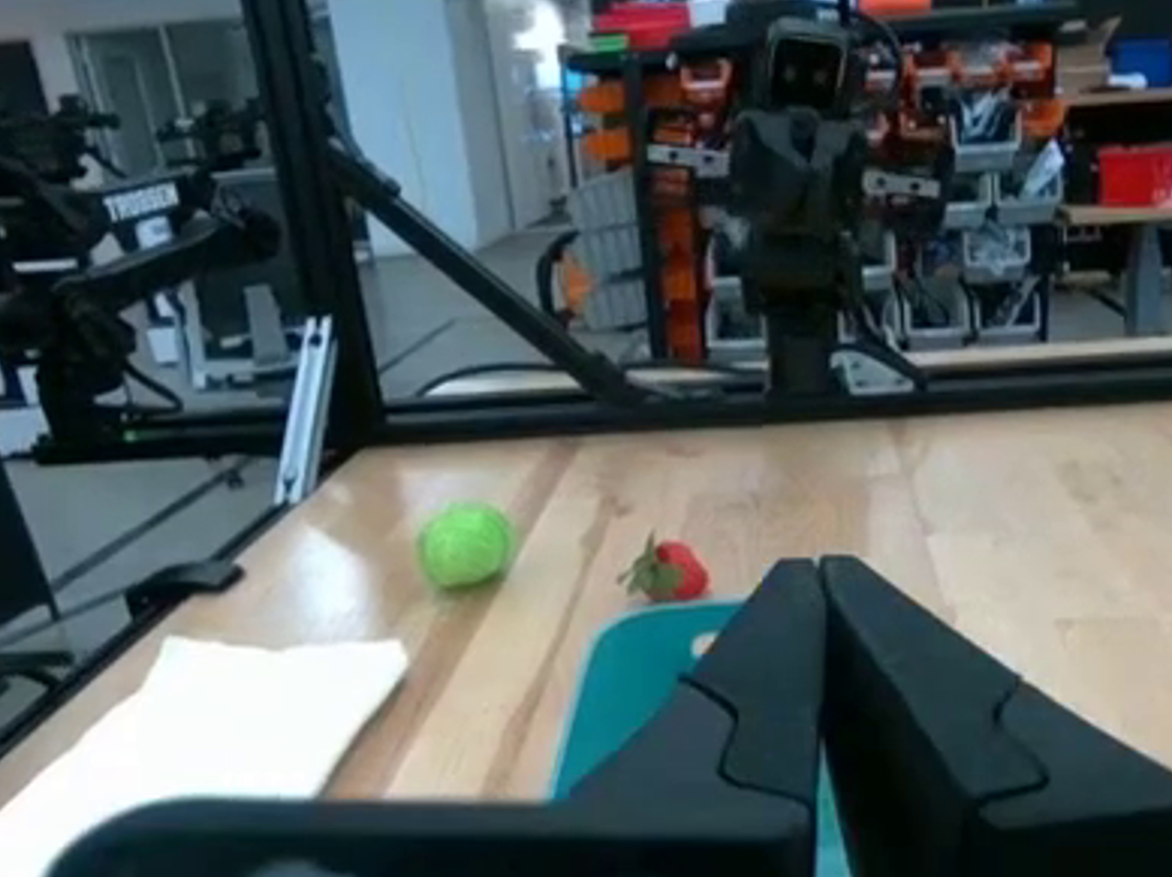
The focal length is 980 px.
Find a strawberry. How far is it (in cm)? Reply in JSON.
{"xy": [664, 577], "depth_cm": 49.9}
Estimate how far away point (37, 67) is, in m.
4.594
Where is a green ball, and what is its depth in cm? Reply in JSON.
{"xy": [468, 531], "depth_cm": 53.3}
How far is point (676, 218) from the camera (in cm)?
260.7
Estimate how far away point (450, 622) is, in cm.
50.7
